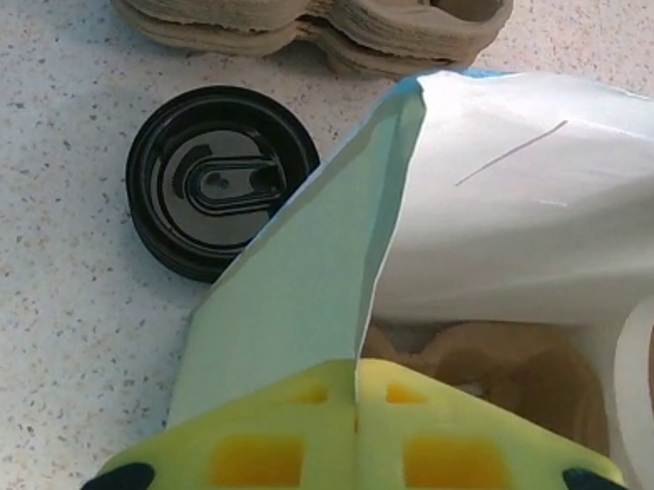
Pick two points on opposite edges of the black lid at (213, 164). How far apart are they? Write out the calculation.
Actual span ≈ 9.0 cm
Endpoints: (144, 242), (272, 98)
Span in pixels = √((272 - 144)² + (242 - 98)²) = 193 px
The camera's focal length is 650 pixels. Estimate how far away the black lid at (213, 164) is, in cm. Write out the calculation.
Depth = focal length × actual span / span in pixels = 650 × 9.0 / 193 = 30.3 cm
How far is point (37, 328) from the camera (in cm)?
30.3
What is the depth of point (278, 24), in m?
0.326
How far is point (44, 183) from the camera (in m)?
0.328
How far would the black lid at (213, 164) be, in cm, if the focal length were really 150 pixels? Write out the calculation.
Depth = focal length × actual span / span in pixels = 150 × 9.0 / 193 = 7.0 cm
